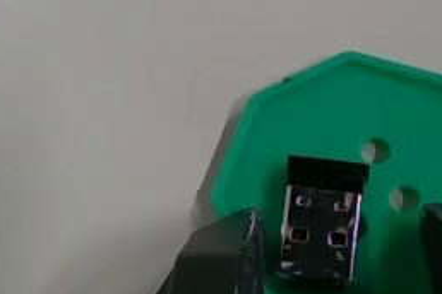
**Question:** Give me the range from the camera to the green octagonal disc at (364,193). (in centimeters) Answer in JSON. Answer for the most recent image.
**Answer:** {"result_cm": 10.6}

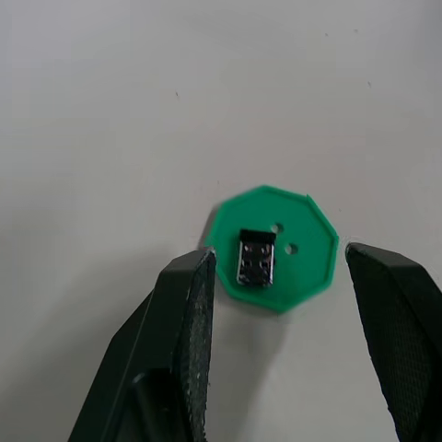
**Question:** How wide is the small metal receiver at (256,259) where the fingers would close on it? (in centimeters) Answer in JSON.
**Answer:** {"result_cm": 1.2}

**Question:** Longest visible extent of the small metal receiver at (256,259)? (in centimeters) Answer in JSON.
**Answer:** {"result_cm": 1.9}

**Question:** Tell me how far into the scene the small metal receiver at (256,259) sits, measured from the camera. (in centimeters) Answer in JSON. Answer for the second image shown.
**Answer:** {"result_cm": 12.1}

